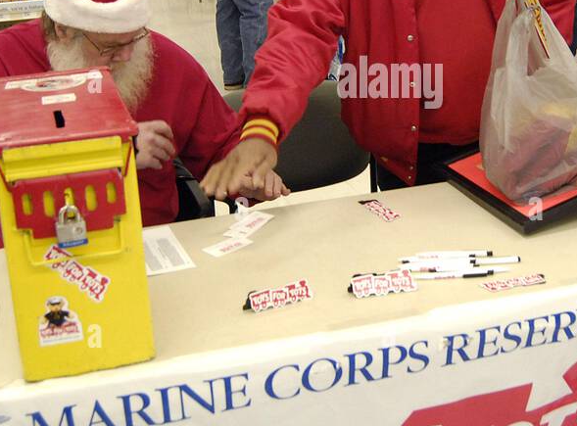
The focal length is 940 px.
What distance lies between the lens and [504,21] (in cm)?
169

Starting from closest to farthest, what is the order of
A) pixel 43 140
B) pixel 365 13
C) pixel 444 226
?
pixel 43 140 → pixel 444 226 → pixel 365 13

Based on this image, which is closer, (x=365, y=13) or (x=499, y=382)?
(x=499, y=382)

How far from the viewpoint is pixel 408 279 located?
4.83ft

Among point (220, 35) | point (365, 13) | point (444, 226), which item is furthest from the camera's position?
point (220, 35)

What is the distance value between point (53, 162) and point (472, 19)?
1.13 m

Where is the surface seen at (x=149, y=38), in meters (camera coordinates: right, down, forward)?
(-0.32, -0.40, 2.18)

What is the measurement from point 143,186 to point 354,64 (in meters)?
0.55

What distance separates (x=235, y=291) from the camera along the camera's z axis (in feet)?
4.92

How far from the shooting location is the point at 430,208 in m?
1.77

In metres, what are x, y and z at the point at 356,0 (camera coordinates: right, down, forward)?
(0.14, -0.45, 1.98)

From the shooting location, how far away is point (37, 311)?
4.02ft

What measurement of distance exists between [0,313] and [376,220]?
2.14 feet

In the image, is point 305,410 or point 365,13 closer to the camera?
point 305,410

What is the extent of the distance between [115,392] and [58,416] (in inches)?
2.9

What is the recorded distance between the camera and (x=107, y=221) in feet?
3.92

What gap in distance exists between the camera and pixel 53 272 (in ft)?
3.96

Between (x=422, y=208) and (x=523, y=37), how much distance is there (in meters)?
0.37

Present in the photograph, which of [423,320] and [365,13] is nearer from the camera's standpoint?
[423,320]

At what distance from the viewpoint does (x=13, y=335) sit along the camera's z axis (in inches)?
55.2

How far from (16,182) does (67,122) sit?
112 mm

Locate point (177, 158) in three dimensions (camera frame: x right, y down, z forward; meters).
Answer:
(-0.27, -0.14, 2.34)

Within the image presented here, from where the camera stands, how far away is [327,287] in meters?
1.48
